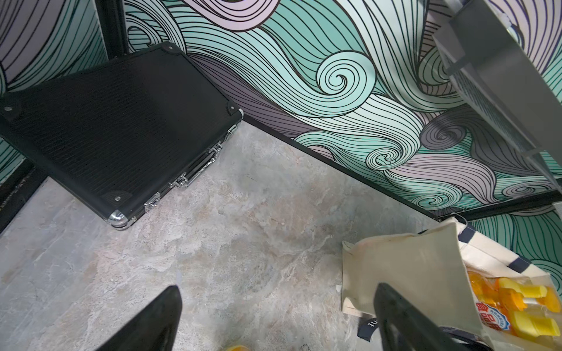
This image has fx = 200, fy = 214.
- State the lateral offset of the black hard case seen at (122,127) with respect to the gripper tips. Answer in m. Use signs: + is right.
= -0.23
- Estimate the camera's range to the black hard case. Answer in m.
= 0.30
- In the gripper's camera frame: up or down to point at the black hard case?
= up
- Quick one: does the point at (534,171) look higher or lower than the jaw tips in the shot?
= higher
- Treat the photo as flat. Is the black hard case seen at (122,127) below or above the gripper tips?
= above
